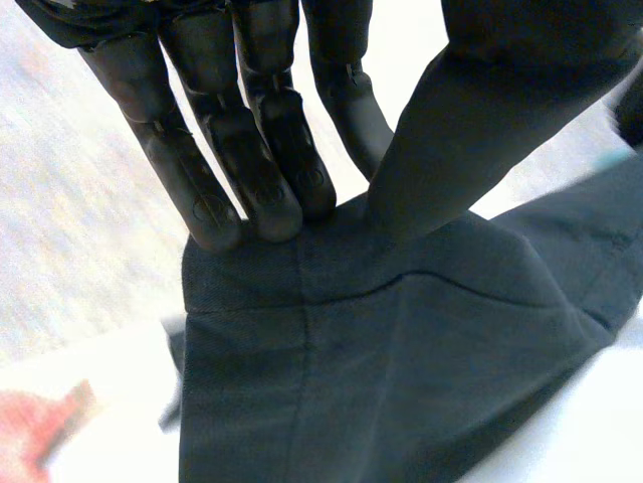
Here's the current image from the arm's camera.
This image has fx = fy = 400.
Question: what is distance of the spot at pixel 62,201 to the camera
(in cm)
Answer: 56.0 centimetres.

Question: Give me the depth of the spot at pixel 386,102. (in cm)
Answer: 78.7 centimetres.

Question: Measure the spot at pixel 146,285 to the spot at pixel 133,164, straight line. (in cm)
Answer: 18.6 centimetres.

